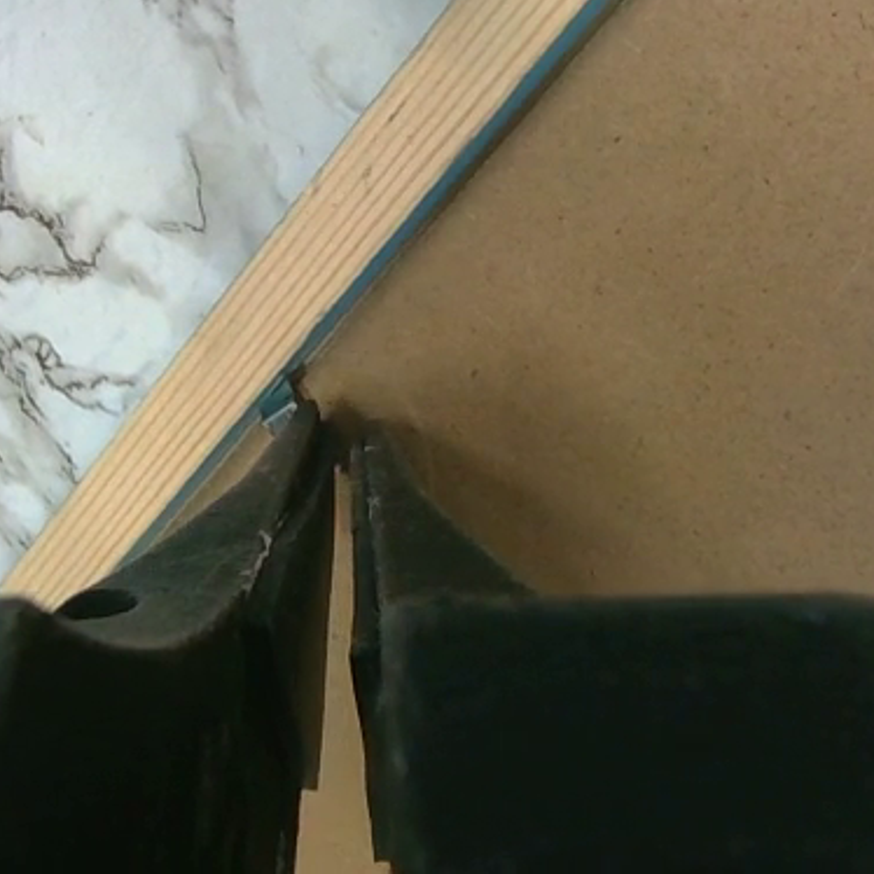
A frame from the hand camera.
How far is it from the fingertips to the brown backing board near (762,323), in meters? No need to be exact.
0.07 meters.

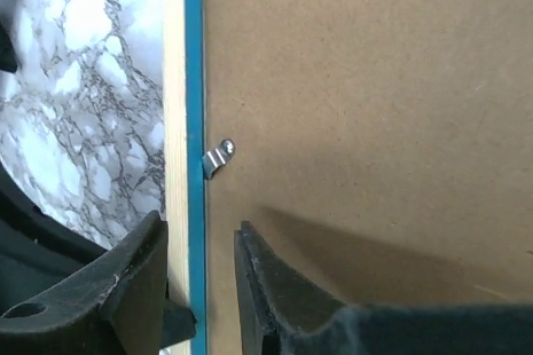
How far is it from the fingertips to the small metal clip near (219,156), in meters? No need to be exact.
0.04 meters.

